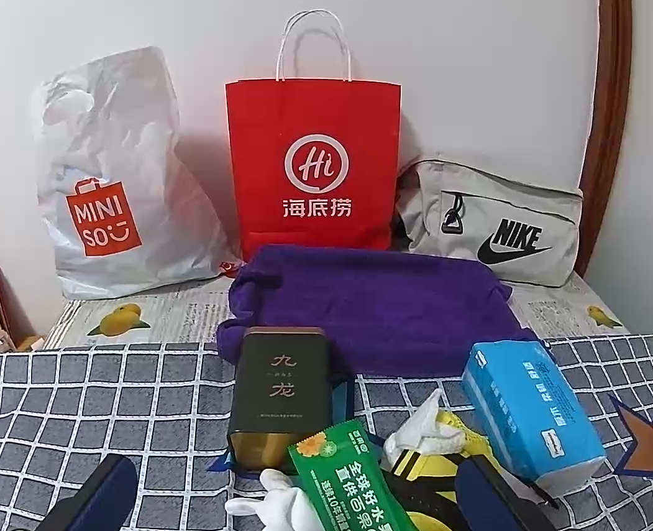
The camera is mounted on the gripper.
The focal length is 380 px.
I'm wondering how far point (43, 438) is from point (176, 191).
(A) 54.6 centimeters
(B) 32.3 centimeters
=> (B)
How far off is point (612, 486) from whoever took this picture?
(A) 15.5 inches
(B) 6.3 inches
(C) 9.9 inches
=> (C)
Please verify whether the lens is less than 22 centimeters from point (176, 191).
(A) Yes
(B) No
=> (B)
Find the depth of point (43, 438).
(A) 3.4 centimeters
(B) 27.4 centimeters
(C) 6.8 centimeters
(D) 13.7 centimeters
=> (B)
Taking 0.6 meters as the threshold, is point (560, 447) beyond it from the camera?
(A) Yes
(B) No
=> (B)
